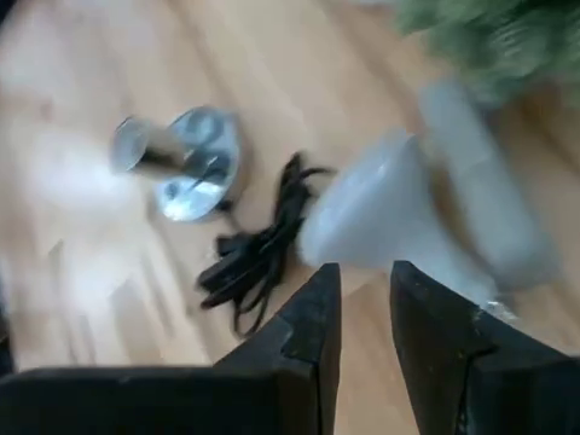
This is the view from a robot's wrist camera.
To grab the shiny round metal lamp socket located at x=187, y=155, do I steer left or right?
left

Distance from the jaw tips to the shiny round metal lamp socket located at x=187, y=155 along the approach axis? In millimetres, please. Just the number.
221

